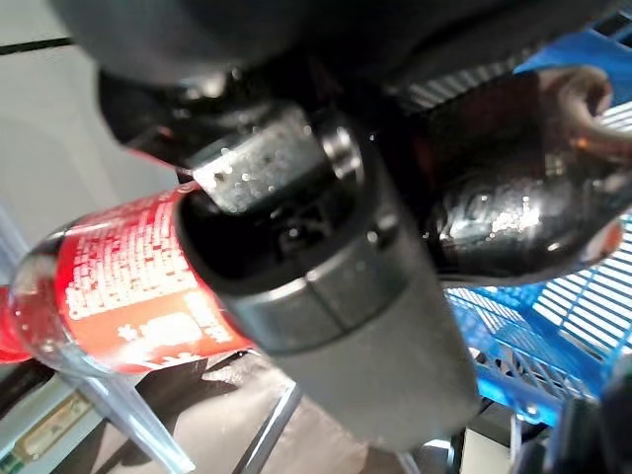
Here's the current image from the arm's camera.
What's the camera depth reading for the point at (135,398)?
=> 50.9 cm
Distance of the point at (75,212) from the lens?
=> 58.1 cm
how far apart the point at (135,398) and the point at (75,212)
=> 31.7 cm
Tell me how far into the scene the point at (139,161) sits, measured from the camera.
=> 68.1 cm
Between the point at (160,189) and the point at (129,442), how far is it?
=> 42.6 cm
Would you say the point at (160,189) or the point at (32,370) is farther from the camera?
=> The point at (160,189)
Give me the depth of the point at (167,174).
=> 70.1 cm
